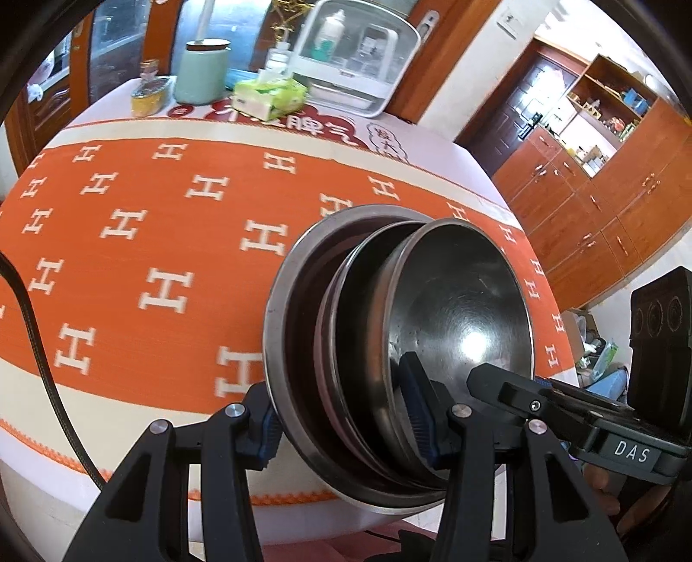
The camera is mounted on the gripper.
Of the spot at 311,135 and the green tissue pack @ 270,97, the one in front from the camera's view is the green tissue pack @ 270,97.
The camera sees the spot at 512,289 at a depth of thirteen centimetres.
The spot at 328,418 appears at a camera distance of nine centimetres.
